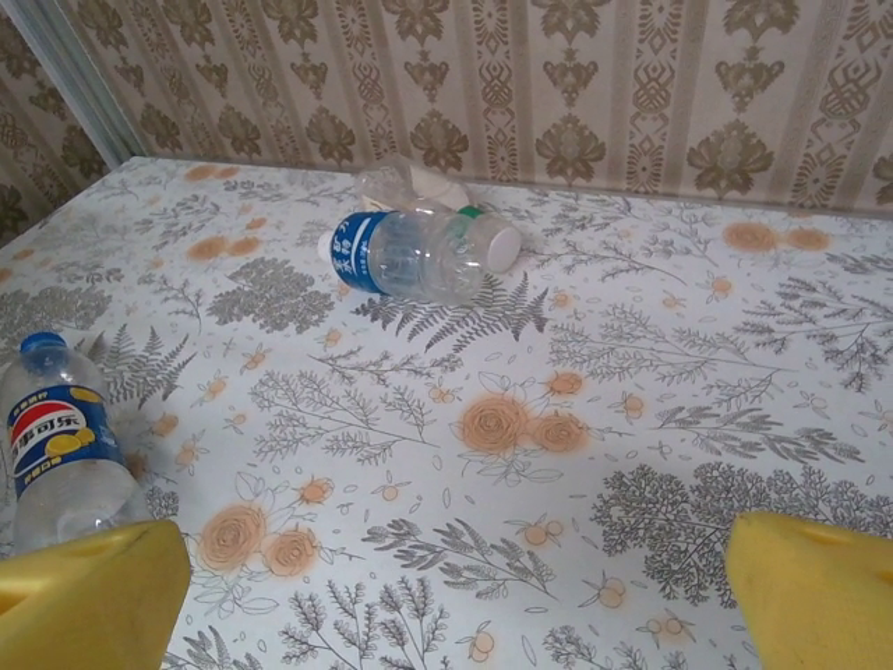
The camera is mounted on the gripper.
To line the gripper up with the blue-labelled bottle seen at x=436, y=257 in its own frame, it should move 0.9 cm left and 4.1 cm down.
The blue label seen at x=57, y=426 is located 33.4 cm from the end effector's fingertips.
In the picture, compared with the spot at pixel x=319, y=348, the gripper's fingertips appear lower.
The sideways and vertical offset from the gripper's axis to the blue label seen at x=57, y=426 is 23.7 cm left and 11.7 cm down.
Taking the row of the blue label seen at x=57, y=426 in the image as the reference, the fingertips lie below it.
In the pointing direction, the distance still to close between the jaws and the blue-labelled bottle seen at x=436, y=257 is 30.0 cm.
